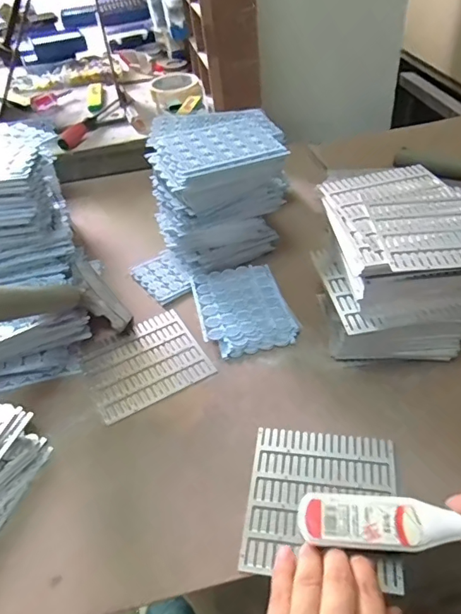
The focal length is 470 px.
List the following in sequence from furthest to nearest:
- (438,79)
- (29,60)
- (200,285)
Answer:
(438,79)
(29,60)
(200,285)

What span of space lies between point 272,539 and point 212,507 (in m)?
0.051

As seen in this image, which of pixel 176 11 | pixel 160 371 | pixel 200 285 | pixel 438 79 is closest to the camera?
pixel 160 371

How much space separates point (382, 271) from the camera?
1.159 feet

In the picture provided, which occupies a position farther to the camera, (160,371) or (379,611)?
(160,371)

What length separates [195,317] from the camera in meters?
0.501

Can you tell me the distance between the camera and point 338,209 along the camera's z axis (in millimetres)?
415

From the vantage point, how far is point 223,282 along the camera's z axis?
1.739 feet

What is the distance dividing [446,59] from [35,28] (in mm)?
1065

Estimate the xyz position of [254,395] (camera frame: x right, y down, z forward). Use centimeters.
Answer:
(2.2, 8.0, 42.2)

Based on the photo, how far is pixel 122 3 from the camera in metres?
1.065

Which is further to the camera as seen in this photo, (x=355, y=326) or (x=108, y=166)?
(x=108, y=166)

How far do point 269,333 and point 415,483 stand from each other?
18.7cm

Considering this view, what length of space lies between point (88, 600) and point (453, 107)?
4.971 ft

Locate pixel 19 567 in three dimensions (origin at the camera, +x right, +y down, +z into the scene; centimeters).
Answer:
(-15.0, 18.6, 34.0)

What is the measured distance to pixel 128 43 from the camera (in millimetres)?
1085

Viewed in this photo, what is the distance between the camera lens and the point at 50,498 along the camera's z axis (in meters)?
0.374

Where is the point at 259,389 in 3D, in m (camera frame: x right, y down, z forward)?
(0.027, 0.075, 0.427)

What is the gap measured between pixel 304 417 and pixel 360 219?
0.175 m

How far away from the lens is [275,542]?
1.089ft

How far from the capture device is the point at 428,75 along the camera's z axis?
1.365 m

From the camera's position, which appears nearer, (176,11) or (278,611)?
(278,611)

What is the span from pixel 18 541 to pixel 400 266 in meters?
0.350
